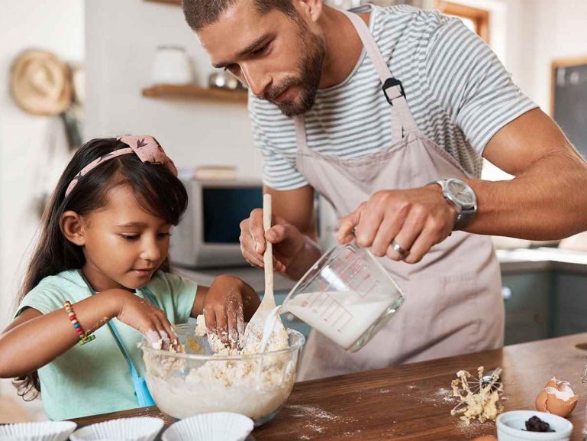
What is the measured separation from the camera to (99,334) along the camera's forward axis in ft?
4.19

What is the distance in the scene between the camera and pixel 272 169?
1707mm

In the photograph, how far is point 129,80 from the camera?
2.57 m

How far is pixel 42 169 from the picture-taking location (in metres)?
3.83

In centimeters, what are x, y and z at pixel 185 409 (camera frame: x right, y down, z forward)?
(-15, 25, 92)

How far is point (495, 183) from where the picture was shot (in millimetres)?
1022

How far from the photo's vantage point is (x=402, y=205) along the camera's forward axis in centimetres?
90

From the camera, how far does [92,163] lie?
1.33m

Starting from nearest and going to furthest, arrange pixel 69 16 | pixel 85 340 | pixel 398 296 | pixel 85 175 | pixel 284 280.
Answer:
pixel 398 296 → pixel 85 340 → pixel 85 175 → pixel 284 280 → pixel 69 16

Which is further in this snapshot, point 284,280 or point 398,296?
point 284,280

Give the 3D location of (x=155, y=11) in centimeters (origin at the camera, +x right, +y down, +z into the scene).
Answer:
(-52, -79, 260)

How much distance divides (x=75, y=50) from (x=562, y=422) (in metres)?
3.71

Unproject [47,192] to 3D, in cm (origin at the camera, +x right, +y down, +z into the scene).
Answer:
(-136, -15, 383)

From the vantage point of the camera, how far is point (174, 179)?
4.51ft

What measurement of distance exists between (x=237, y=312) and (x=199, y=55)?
67.1 inches

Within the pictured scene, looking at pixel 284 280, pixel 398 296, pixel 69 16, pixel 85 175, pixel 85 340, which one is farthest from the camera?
pixel 69 16

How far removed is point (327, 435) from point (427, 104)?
749 mm

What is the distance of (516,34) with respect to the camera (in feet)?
12.9

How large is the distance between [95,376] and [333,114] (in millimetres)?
733

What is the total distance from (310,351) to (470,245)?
1.52ft

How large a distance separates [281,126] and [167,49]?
1142 mm

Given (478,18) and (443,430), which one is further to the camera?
(478,18)

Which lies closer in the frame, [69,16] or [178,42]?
[178,42]
